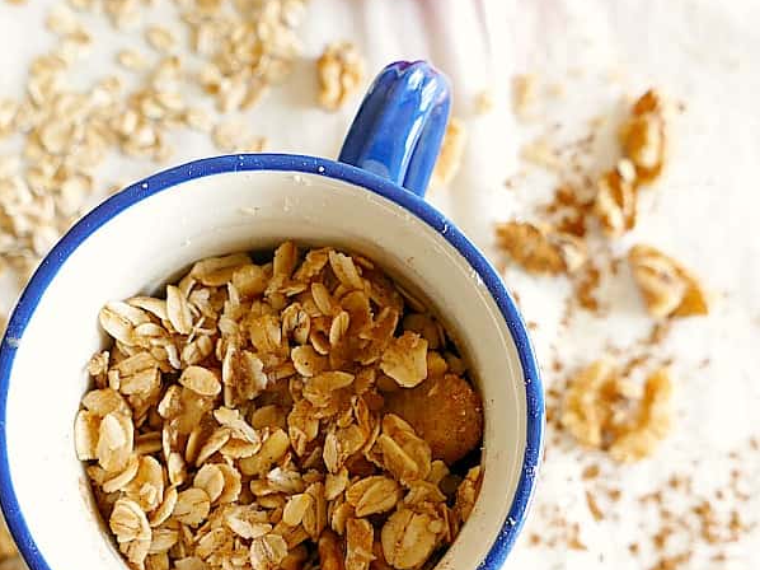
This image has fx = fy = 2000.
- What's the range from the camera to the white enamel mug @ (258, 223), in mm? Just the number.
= 340
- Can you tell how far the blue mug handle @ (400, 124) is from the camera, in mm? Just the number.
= 334
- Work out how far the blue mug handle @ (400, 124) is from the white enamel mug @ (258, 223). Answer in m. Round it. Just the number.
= 0.03
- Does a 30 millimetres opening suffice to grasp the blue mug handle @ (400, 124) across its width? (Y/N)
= Y
